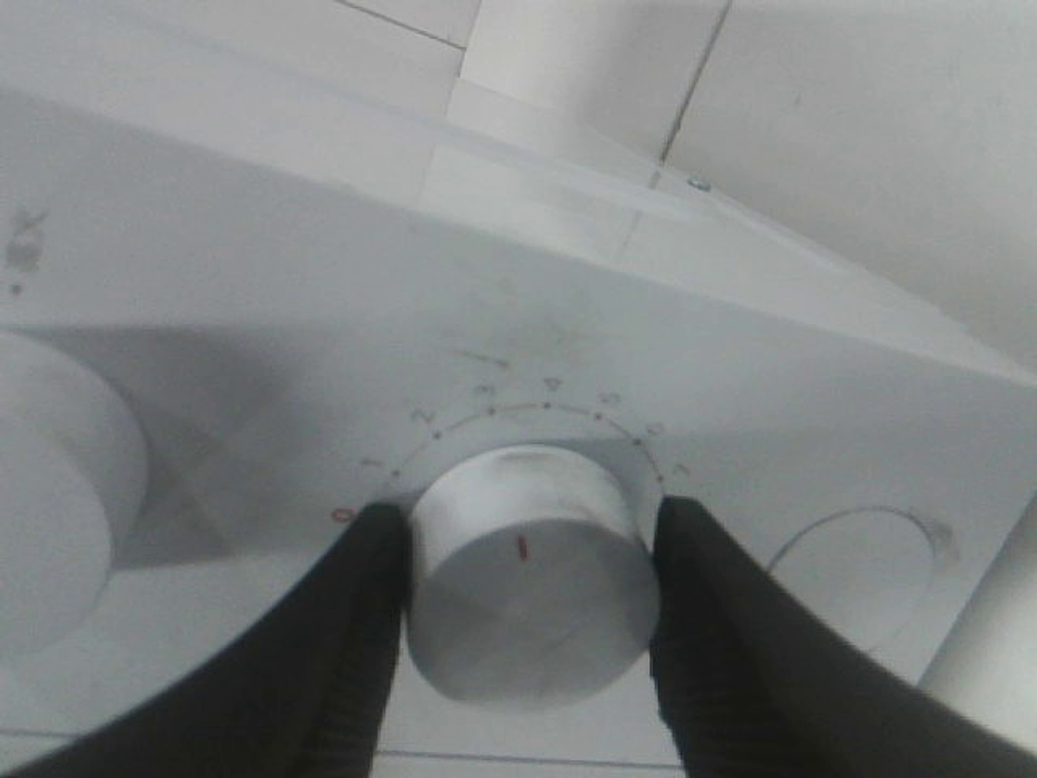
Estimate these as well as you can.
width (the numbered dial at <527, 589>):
3 centimetres.
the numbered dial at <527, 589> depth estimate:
10 centimetres.
